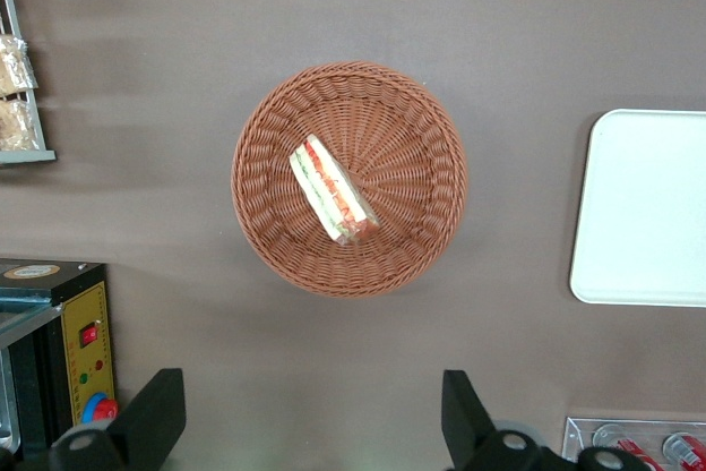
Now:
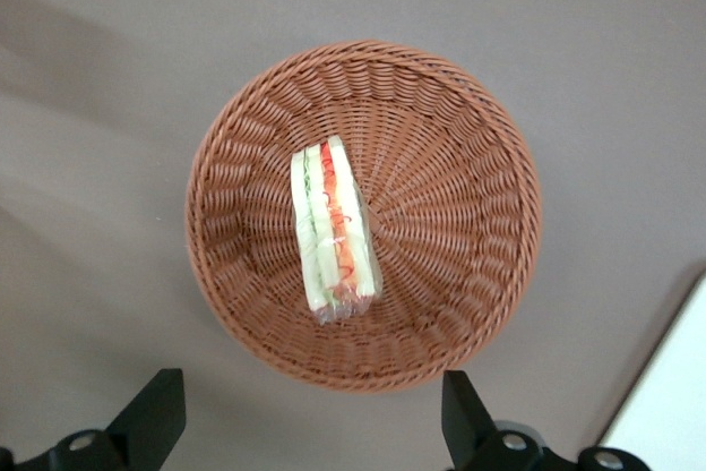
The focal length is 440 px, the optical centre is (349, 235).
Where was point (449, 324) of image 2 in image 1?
[431, 225]
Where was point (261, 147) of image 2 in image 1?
[268, 160]
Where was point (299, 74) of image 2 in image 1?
[273, 106]
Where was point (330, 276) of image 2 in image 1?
[337, 217]
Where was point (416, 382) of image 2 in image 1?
[423, 269]
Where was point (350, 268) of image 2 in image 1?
[347, 208]
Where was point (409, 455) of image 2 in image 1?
[444, 327]
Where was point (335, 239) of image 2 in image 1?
[332, 195]
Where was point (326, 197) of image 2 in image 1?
[318, 174]
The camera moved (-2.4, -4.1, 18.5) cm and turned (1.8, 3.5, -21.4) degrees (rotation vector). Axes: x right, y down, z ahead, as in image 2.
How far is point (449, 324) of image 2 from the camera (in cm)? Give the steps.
Same point in image 1: (431, 225)
Lens distortion: small
With the camera's turn undone = (431, 225) rotated by (-1.8, -3.5, 21.4) degrees = (400, 264)
Parallax in y = 264 − 324 = -60 px
Pixels from centre = 264 − 235 = 29 px
Depth = (focal length × move down − pixels from centre × move ahead) / parallax = (440 × (-4.1) − 29 × 18.5) / (-60) = (-1804 − 536.5) / (-60) = -2340.5 / (-60) = 39.0 cm
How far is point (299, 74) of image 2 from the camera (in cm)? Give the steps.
Same point in image 1: (273, 106)
Lens distortion: small
With the camera's turn undone = (273, 106) rotated by (-1.8, -3.5, 21.4) degrees = (297, 96)
Parallax in y = 96 − 74 = 22 px
Pixels from centre = 96 − 235 = -139 px
Depth = (focal length × move down − pixels from centre × move ahead) / parallax = (440 × (-4.1) − (-139) × 18.5) / 22 = (-1804 − (-2571.5)) / 22 = 767.5 / 22 = 34.9 cm
